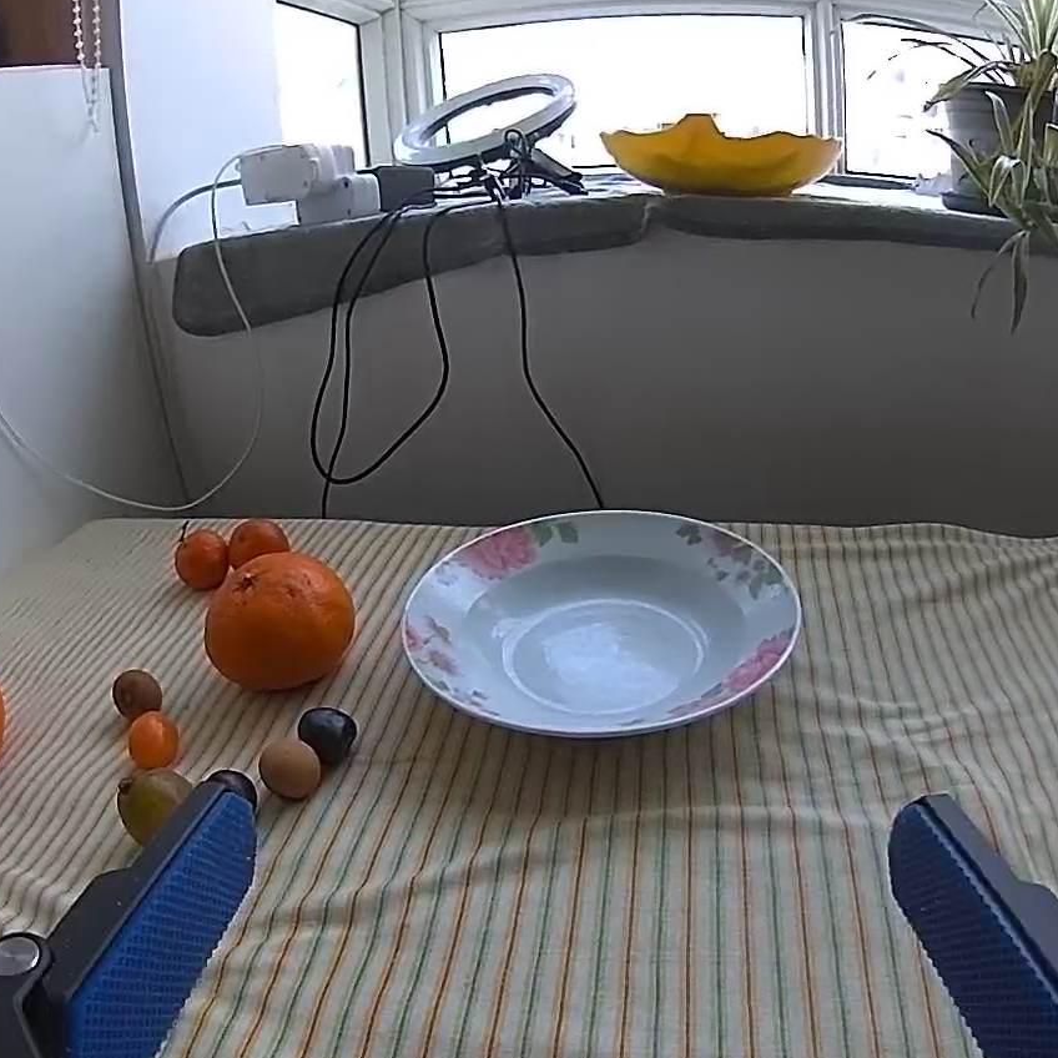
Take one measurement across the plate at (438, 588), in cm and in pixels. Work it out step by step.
Physical span ~ 17.5 cm
Edges: (401, 625), (801, 625)
Span in pixels = 801 - 401 = 400 px
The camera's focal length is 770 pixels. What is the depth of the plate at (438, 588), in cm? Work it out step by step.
Depth = focal length * physical span / span in pixels = 770 * 17.5 / 400 = 33.7 cm
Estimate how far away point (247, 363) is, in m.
0.62
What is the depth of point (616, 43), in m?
1.07
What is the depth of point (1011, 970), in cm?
6.7
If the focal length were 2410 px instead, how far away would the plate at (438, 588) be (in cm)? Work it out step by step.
Depth = focal length * physical span / span in pixels = 2410 * 17.5 / 400 = 105.4 cm
